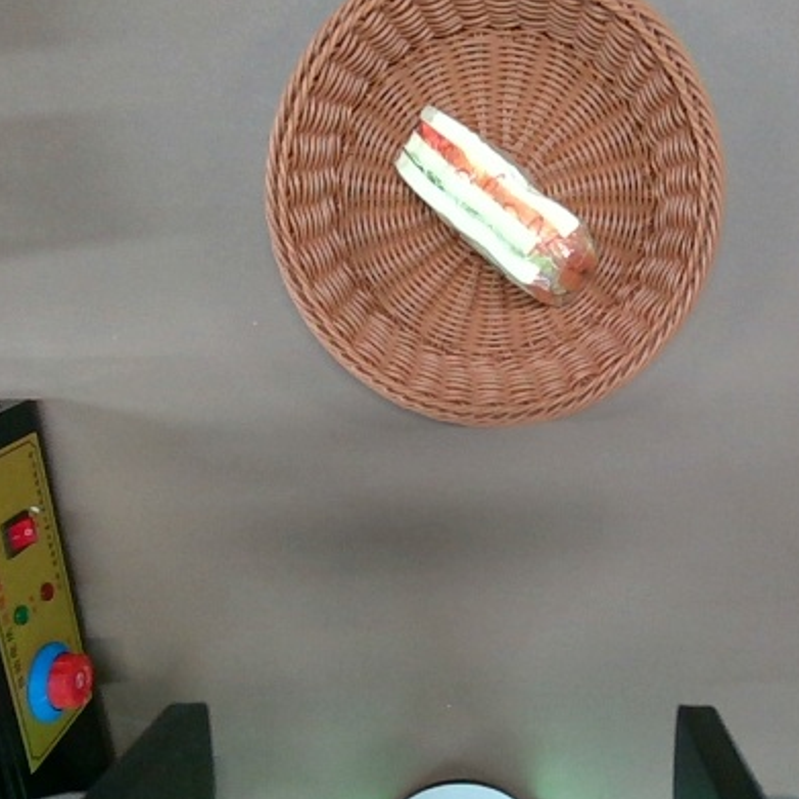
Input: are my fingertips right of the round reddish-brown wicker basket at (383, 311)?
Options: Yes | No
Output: Yes
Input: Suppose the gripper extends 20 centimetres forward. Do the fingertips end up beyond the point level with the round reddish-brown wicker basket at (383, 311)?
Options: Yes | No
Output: No
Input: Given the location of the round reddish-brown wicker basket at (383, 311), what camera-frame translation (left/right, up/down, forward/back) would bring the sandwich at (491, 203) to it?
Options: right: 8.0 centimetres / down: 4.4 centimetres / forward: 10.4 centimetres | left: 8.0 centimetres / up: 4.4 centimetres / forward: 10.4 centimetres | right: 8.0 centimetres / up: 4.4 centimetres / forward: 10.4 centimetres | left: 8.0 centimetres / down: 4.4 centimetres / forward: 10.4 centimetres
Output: left: 8.0 centimetres / down: 4.4 centimetres / forward: 10.4 centimetres
